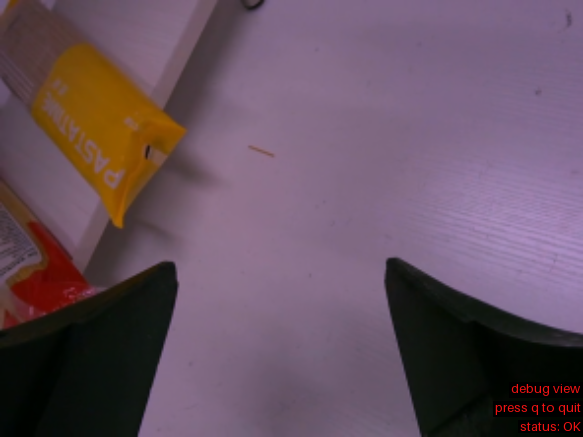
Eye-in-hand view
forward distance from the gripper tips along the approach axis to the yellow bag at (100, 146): 11.8 cm
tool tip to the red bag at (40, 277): 19.9 cm
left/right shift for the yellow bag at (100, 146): 12.7 cm left
